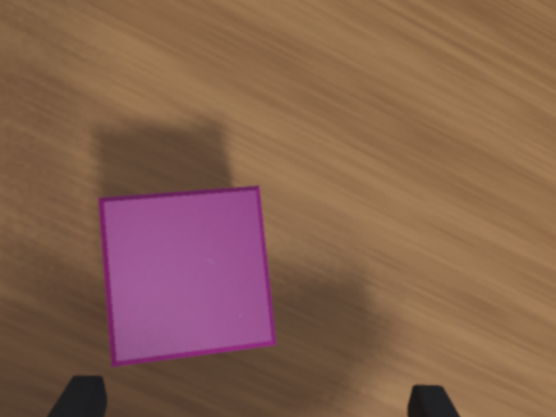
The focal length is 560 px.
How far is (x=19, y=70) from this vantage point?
13.9 cm

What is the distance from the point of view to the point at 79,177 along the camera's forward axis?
139 mm

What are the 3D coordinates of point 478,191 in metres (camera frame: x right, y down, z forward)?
(0.058, -0.005, 0.164)

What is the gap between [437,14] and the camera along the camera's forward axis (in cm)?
16.9

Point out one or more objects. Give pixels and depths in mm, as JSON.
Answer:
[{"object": "block", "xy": [185, 274], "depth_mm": 109}]

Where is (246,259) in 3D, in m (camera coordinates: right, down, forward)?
(-0.006, 0.010, 0.112)

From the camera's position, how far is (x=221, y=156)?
5.84 inches

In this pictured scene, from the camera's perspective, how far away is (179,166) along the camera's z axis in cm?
14.5

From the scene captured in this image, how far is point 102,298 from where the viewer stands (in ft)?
0.449

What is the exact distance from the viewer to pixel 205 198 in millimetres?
112

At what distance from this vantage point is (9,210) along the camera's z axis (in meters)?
0.135
